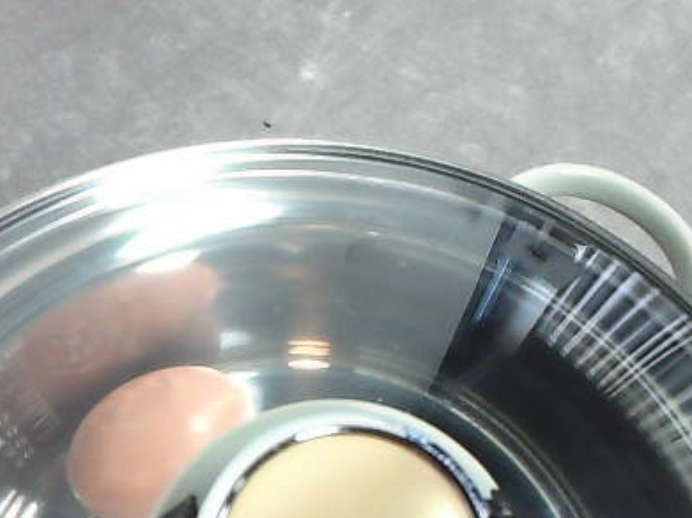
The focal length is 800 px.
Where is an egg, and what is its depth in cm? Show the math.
Location: (140, 437)
Edge pixels: (82, 503), (213, 369)
Span in the image = √((213 − 82)² + (503 − 369)²) = 187 px
Physical span ≈ 5.5 cm
Distance from the camera = focal length × physical span ÷ span in the image = 800 × 5.5 ÷ 187 = 23.5 cm
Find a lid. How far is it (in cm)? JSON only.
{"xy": [9, 412], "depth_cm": 20.9}
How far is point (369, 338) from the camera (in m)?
0.24
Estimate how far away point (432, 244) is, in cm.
22.3
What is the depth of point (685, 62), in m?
0.44
